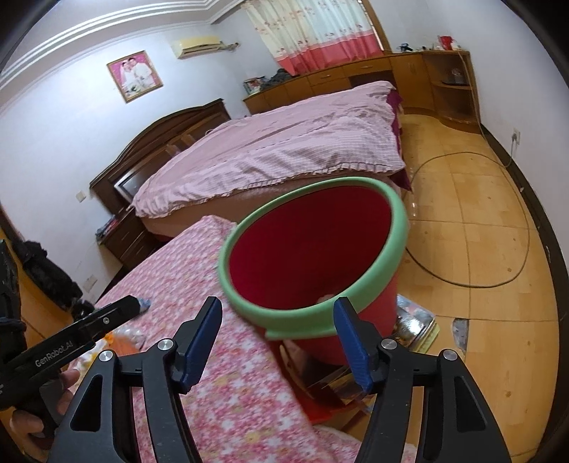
- What's the straight distance from the spot at (115, 153) over to the spot at (164, 208)? Measure in metres. Digits only.
= 1.199
- At which pixel can you see a red bin, and how far away, in metres?
= (313, 249), 0.406 m
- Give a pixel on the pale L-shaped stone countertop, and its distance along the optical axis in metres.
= not in this picture
- Find the distance between the spot at (252, 346) and the camera. Measure in metres. Digits only.
= 0.206
